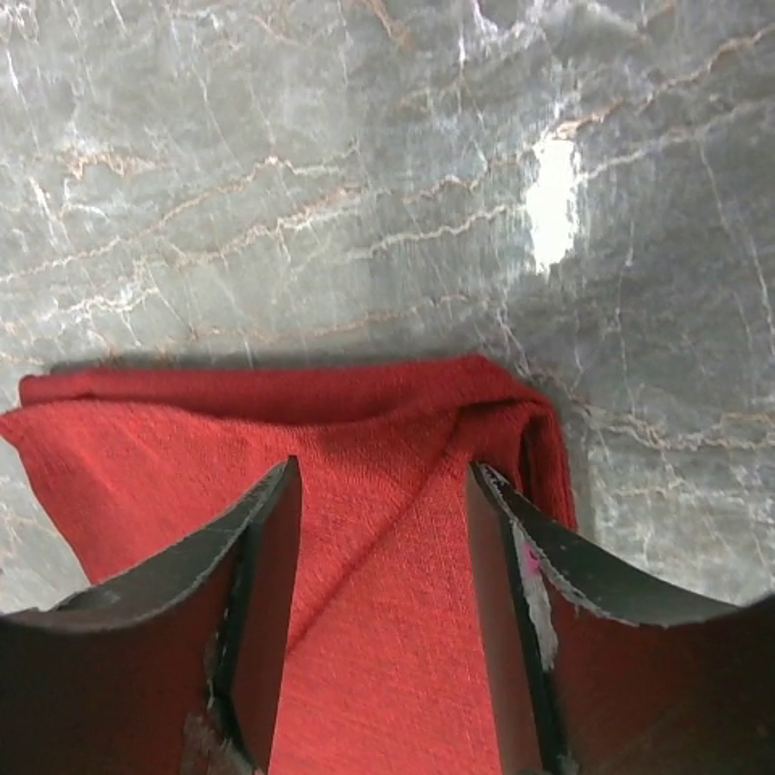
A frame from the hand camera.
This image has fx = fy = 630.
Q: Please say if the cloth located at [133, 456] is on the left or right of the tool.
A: left
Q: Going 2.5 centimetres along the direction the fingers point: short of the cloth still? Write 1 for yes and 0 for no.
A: 1
